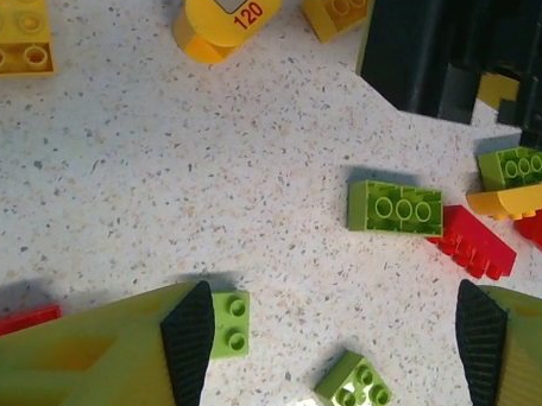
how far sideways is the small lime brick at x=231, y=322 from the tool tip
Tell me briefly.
5.3 centimetres to the left.
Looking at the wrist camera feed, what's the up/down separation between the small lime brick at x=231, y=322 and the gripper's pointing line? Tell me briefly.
Offset is 11.8 centimetres down.
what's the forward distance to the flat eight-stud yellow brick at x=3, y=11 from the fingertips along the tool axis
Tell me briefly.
About 14.4 centimetres along the axis.
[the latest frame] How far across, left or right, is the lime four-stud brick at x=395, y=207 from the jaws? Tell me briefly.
About 3.8 centimetres to the right, I think.
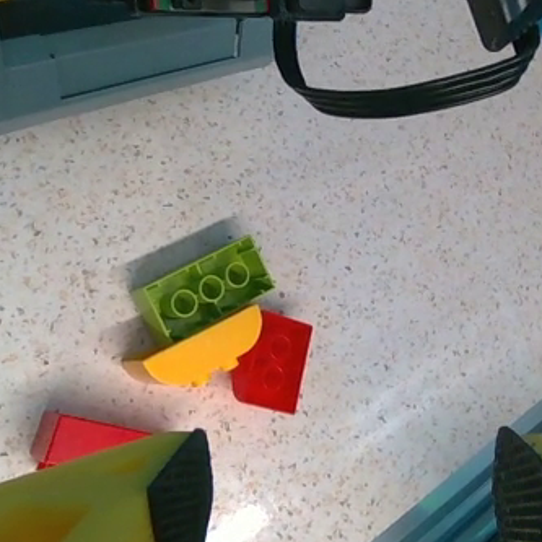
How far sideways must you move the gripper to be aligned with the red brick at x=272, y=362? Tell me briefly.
Just about 4.2 centimetres to the left.
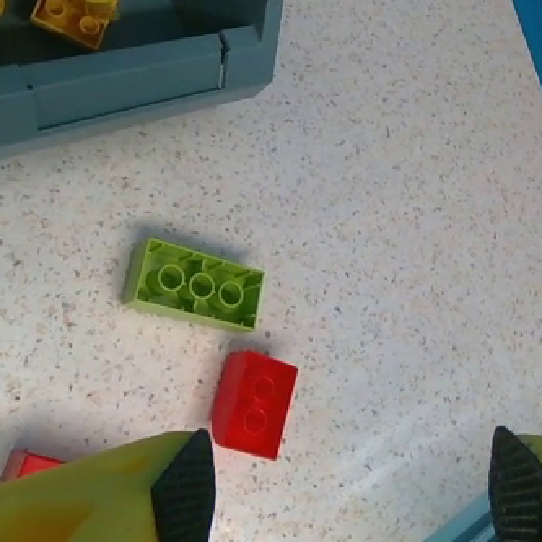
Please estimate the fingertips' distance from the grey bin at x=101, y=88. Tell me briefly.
Close to 22.4 centimetres.
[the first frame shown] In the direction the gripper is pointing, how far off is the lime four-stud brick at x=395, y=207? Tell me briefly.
I'd say 17.8 centimetres.
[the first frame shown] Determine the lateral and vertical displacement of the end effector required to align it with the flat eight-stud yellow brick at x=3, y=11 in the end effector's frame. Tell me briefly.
Correction is 15.4 centimetres to the left and 2.9 centimetres up.
